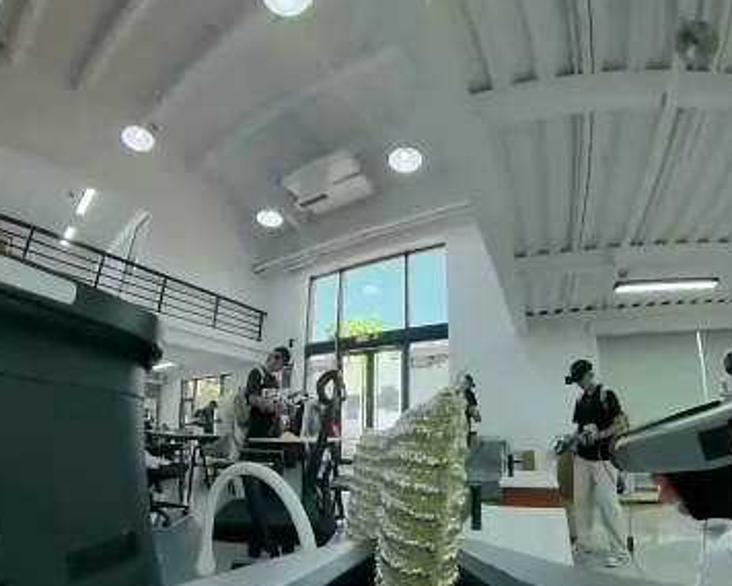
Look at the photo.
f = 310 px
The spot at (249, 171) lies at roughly 5.75 m from the camera.
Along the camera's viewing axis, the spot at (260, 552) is 1.02 m out.
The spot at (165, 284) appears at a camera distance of 5.31 m.
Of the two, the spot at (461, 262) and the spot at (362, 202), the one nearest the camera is the spot at (461, 262).
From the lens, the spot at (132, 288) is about 4.79 m away.
